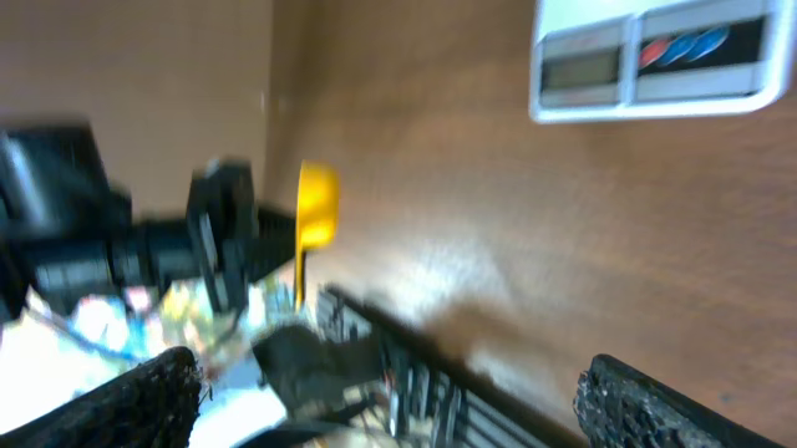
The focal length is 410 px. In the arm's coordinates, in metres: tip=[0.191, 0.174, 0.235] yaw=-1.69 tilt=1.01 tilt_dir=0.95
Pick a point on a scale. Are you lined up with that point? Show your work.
Scale: at (638, 57)
Going straight down, the gripper lands at: (731, 281)
Gap right in the picture ≈ -0.045 m
Gap up in the picture ≈ 0.143 m
Picture right, in the arm's axes = (cos(yaw), sin(yaw)) = (cos(-1.69), sin(-1.69)) = (-0.119, -0.993)
Picture up, in the arm's axes = (-sin(yaw), cos(yaw)) = (0.993, -0.119)
Move = gap right × picture right + gap up × picture up = -0.045 × (-0.119, -0.993) + 0.143 × (0.993, -0.119) = (0.147, 0.028) m
Goal = tip + move = (0.191, 0.174) + (0.147, 0.028) = (0.338, 0.202) m
Length of the move = √(0.147² + 0.028²) = 0.150 m
Lined up (within 0.02 m)? 0.150 ≥ 0.02, so no
